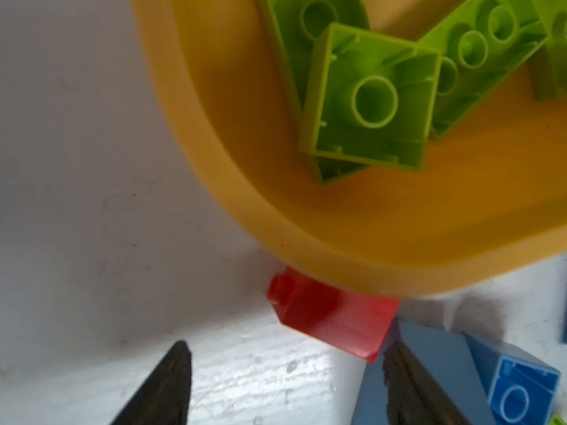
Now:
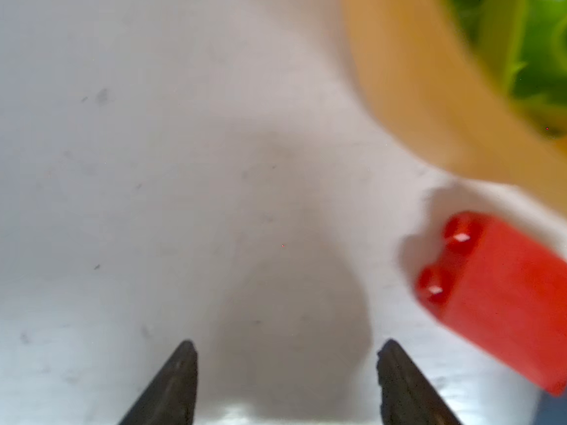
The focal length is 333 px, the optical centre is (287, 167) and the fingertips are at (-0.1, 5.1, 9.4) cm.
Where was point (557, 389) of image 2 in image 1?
[372, 358]
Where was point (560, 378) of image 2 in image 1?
[374, 351]
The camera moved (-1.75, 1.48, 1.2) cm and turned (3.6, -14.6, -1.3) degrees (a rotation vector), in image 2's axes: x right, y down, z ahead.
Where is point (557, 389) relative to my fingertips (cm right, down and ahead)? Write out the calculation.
Match in image 1: (372, 358)
Lens distortion: small
Corrected for the turn = (372, 358) rotated by (-3.6, 14.6, 1.3) degrees = (472, 413)
Shift in x = 472 - 557 = -85 px
Pixels from centre = 472 - 287 = 185 px
Depth = (focal length * move right - pixels from centre * move ahead) / shift = (333 * (-1.75) - 185 * 1.2) / (-85) = (-582.75 - 222) / (-85) = -804.75 / (-85) = 9.5 cm
Right of the camera ≈ 7.7 cm
Down from the camera ≈ 5.9 cm
Offset = (right, down, depth) - fingertips = (7.7, 5.9, 9.5) - (-0.1, 5.1, 9.4) = (7.8, 0.8, 0.1) cm
Between the fingers? no
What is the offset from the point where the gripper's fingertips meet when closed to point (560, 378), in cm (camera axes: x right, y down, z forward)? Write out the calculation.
Match in image 1: (374, 351)
Lens distortion: small
Corrected for the turn = (374, 351) rotated by (-3.6, 14.6, 1.3) degrees = (474, 405)
Shift in x = 474 - 560 = -86 px
Pixels from centre = 474 - 287 = 187 px
Depth = (focal length * move right - pixels from centre * move ahead) / shift = (333 * (-1.75) - 187 * 1.2) / (-86) = (-582.75 - 224.4) / (-86) = -807.15 / (-86) = 9.4 cm
Right of the camera ≈ 7.7 cm
Down from the camera ≈ 5.6 cm
Offset = (right, down, depth) - fingertips = (7.7, 5.6, 9.4) - (-0.1, 5.1, 9.4) = (7.8, 0.5, 0.0) cm
Between the fingers? no
